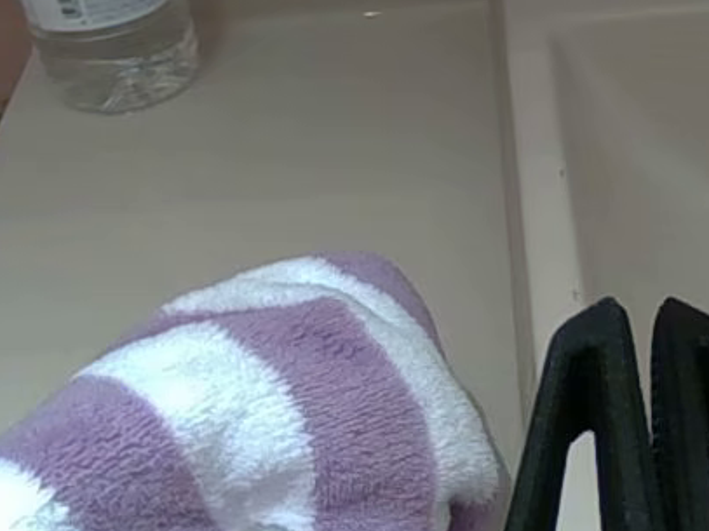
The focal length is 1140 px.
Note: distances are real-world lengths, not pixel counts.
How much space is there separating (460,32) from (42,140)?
203 mm

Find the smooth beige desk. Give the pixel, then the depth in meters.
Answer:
(241, 148), 0.526 meters

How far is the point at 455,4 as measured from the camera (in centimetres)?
59.6

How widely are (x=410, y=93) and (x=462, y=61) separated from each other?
3.4 centimetres

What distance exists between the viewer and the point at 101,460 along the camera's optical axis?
0.697ft

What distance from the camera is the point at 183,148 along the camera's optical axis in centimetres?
53.3

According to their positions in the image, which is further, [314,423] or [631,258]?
[631,258]

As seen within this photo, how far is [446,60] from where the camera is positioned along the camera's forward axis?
1.828 feet

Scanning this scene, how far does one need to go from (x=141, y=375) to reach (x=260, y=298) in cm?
3.8

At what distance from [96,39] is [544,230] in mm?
287

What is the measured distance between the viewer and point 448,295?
1.400 feet

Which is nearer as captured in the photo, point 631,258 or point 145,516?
point 145,516

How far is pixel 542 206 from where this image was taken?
34.4cm

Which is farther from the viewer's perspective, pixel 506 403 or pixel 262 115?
pixel 262 115

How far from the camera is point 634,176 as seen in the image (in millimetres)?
457

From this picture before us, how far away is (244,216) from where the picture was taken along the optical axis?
48.6cm

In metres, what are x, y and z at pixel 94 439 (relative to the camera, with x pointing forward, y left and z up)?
(0.215, 0.046, -0.032)

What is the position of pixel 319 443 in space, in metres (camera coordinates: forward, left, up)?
(0.231, 0.006, -0.036)
